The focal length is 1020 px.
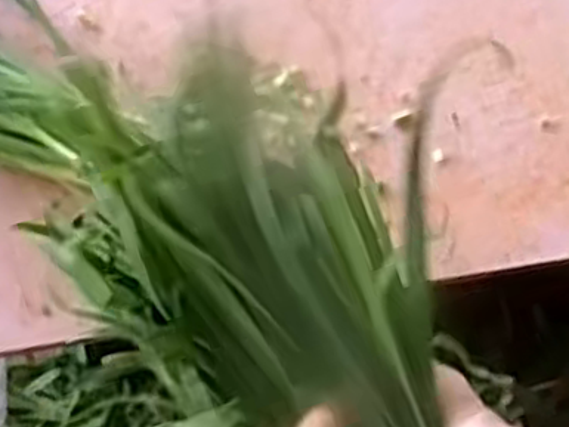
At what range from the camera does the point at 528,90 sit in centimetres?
75.3

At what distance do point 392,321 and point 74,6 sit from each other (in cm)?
41.9

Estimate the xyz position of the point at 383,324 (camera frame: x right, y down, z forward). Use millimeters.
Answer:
(44, 50, 468)

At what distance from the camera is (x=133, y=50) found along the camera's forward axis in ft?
2.479

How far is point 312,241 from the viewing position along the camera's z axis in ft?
1.602

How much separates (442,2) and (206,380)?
0.407m

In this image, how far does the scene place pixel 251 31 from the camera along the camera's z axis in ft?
2.489

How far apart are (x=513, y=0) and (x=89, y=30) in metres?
0.325

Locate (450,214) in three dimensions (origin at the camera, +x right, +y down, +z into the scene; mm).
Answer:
(113, 1, 708)

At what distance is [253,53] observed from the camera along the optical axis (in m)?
0.749

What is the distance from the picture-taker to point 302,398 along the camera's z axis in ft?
1.581

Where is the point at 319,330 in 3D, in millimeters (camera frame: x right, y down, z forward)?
(16, 54, 478)

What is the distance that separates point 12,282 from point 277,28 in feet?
0.879

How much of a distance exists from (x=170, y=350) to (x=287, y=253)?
75mm

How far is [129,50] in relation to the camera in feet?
2.479

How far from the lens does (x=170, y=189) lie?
0.471 m

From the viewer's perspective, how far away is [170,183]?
47.1 centimetres

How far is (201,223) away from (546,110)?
36.3cm

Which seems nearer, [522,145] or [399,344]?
[399,344]

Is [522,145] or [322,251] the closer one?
[322,251]

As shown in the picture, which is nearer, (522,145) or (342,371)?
(342,371)
